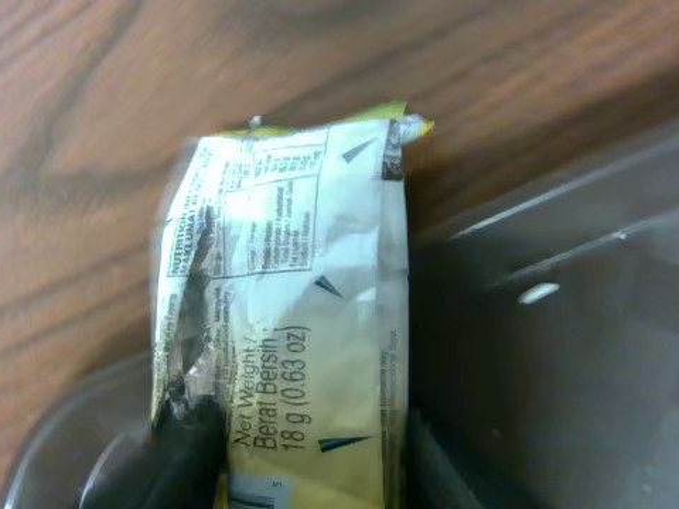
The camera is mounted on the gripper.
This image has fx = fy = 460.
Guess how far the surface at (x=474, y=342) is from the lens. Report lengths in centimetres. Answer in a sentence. Seen from the camera, the surface at (x=474, y=342) lies at a depth of 10.1 cm.
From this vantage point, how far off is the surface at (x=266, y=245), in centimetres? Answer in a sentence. Measured from the camera, the surface at (x=266, y=245) is 8.6 cm away.
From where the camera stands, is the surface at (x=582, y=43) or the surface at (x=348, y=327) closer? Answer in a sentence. Depth-wise, of the surface at (x=582, y=43) and the surface at (x=348, y=327), the nearer is the surface at (x=348, y=327).
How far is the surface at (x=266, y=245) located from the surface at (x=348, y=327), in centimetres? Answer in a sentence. The surface at (x=266, y=245) and the surface at (x=348, y=327) are 2.3 cm apart.
